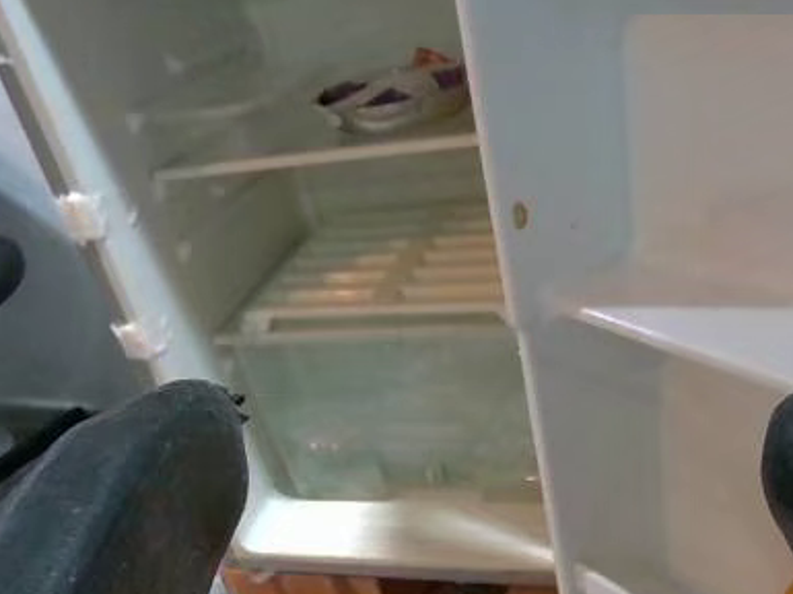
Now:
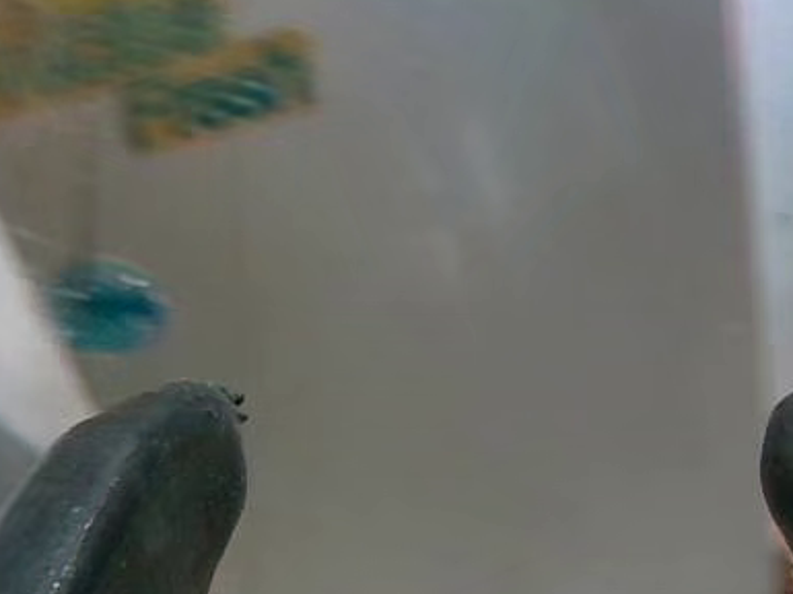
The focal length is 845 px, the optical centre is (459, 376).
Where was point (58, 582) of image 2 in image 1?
on the gripper
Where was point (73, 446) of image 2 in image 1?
on the gripper
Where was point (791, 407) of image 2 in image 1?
on the gripper
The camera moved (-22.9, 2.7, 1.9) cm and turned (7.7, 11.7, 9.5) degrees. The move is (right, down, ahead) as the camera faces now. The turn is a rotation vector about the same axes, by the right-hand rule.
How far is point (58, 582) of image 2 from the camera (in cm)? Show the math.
In image 1: it moves with the camera, so can't triangulate
Depth by eye ≈ 6.1 cm
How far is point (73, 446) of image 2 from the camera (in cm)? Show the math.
In image 1: it moves with the camera, so can't triangulate
Depth by eye ≈ 7.5 cm
